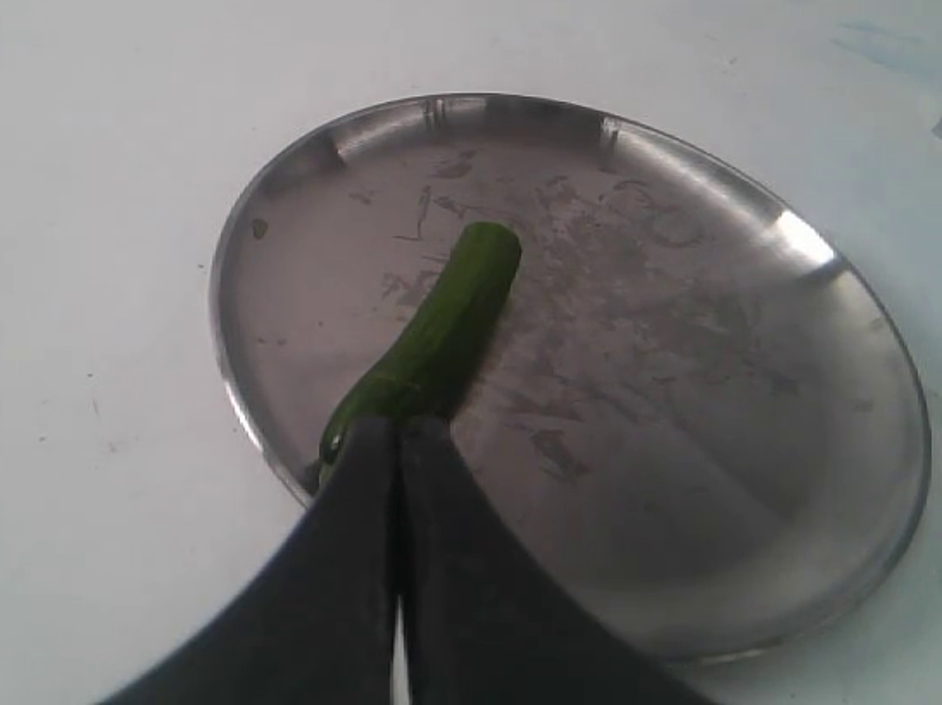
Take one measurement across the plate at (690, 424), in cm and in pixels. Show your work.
Actual span ≈ 25.4 cm
Opposite edges: (236, 206), (920, 511)
Span in pixels = √((920 - 236)² + (511 - 206)²) = 749 px
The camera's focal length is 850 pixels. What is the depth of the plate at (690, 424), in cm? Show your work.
Distance = focal length × actual span / span in pixels = 850 × 25.4 / 749 = 28.8 cm
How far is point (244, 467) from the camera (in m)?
0.251
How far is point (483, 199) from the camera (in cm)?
36.3
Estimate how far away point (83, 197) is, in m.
0.328
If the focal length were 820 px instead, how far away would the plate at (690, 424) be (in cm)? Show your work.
Distance = focal length × actual span / span in pixels = 820 × 25.4 / 749 = 27.8 cm
